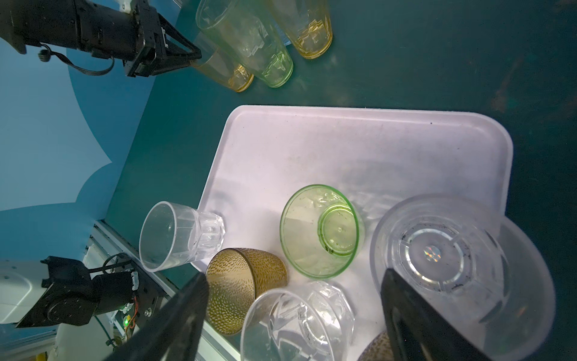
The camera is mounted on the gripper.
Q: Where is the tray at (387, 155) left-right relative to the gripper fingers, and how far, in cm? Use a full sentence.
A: Relative to the jaws, the side-to-side position of the tray at (387, 155) is 11.5 cm right.
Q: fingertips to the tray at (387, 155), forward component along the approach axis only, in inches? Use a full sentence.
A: Counting only the direction the gripper points, the tray at (387, 155) is ahead of the jaw tips by 6.0 in.
